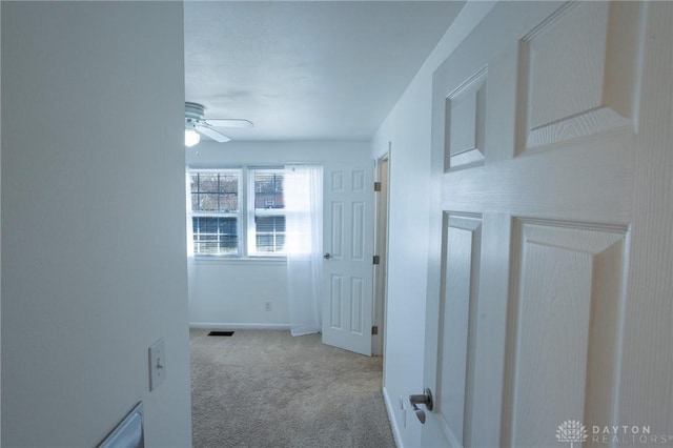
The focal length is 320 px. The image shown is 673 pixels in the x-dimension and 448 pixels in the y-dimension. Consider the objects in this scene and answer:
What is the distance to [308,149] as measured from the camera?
3.95m

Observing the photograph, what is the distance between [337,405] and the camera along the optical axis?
102 inches

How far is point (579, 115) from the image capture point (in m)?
0.46

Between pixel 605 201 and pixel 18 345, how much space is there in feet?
2.89

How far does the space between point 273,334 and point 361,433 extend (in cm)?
193

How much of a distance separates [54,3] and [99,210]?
37 centimetres

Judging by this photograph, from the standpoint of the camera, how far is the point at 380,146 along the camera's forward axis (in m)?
3.09

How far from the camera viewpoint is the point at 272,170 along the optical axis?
4.05m

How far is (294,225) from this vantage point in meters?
3.98

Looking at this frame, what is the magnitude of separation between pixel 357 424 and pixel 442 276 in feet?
6.53

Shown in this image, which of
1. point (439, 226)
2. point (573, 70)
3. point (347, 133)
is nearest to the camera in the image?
point (573, 70)

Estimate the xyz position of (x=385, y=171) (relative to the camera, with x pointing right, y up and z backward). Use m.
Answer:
(0.55, 0.58, -3.56)

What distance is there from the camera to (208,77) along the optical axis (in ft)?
5.96

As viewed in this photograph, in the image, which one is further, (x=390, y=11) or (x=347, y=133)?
(x=347, y=133)

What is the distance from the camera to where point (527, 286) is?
57cm

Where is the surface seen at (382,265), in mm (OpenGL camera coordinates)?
(497, -451, -3465)

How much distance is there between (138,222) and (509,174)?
0.85 metres

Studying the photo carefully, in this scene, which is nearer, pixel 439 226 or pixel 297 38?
pixel 439 226

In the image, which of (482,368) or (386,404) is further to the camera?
(386,404)

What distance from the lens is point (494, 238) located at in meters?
0.66

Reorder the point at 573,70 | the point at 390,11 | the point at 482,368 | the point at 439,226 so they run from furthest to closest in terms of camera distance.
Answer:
the point at 390,11, the point at 439,226, the point at 482,368, the point at 573,70

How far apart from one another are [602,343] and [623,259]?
0.39 feet

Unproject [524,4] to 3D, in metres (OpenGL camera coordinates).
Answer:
(0.35, 0.41, -0.59)
